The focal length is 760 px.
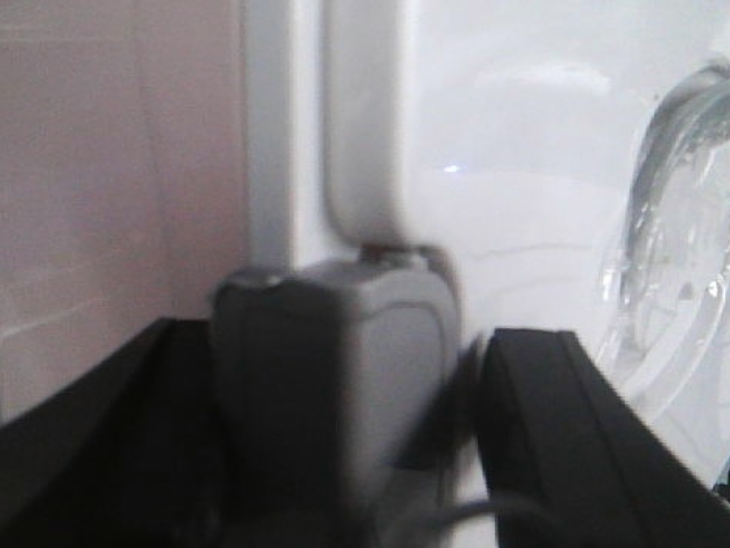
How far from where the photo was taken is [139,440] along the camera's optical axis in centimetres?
8.6

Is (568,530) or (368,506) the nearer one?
(568,530)

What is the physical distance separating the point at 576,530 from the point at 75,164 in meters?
0.093

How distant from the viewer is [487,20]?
110mm

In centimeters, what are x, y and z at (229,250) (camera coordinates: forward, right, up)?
(10.7, -1.9, 0.3)

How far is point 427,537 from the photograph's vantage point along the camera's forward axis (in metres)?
0.118

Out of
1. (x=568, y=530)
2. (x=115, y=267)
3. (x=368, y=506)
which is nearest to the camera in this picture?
(x=568, y=530)

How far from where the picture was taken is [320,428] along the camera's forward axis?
0.090 meters

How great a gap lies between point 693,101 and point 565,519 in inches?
5.07

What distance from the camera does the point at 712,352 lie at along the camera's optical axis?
25.2cm

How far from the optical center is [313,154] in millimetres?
101

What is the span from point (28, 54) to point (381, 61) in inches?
2.53

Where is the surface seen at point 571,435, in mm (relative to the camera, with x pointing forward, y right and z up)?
(85, 22, -18)

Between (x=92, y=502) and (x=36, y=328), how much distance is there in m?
0.078

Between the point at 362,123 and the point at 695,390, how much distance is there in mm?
192

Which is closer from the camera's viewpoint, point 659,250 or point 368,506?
point 368,506

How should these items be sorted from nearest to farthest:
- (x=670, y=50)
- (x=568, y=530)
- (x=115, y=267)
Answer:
(x=568, y=530), (x=115, y=267), (x=670, y=50)

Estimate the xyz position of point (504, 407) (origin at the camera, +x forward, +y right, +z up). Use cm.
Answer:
(9.5, 1.7, -1.6)

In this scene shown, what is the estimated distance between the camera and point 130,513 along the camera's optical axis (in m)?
0.077

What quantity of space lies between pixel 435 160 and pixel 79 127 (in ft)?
0.187

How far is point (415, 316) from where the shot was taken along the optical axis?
9.8 cm

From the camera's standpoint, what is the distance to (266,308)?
88 mm
